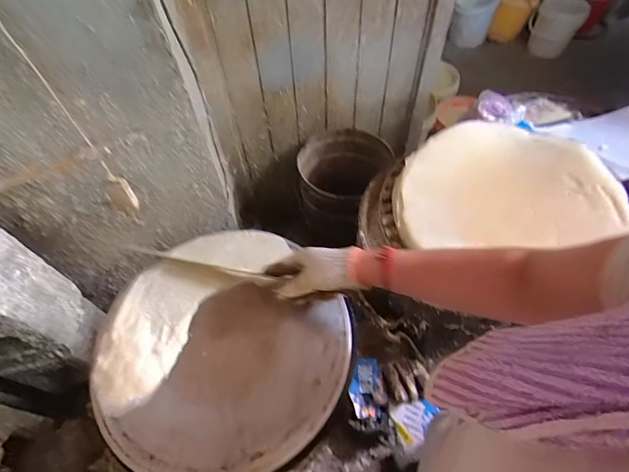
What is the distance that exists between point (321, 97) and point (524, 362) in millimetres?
971

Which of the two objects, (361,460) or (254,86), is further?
(361,460)

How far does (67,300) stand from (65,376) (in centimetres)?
23.2

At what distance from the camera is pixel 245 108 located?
104.6 cm

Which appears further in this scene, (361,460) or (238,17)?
(361,460)

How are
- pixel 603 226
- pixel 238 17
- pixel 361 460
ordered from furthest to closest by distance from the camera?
pixel 361 460 > pixel 238 17 > pixel 603 226

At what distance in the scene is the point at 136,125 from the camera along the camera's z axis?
2.536 ft

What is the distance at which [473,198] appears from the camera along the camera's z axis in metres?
0.675

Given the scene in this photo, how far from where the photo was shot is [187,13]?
800 millimetres

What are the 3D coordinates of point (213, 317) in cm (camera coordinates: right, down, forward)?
(-15.6, 12.6, 54.8)

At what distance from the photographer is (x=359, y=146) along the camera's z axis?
1185 millimetres

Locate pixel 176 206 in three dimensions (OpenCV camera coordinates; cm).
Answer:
(-38.4, -8.2, 99.0)

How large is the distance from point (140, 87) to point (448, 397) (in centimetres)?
75.6

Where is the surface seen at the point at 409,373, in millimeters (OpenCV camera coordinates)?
(183, 266, 688)

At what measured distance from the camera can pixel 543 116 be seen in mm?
952

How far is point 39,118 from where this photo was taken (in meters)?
0.714

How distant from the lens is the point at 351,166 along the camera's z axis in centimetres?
123.9

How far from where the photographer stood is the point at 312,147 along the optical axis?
1.193 metres

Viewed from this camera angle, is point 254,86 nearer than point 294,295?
No

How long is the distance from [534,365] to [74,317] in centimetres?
109.9

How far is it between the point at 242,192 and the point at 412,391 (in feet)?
2.767

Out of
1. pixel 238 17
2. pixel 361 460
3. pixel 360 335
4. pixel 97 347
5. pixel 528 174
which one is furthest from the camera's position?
pixel 361 460

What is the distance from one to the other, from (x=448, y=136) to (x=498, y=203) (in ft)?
0.510
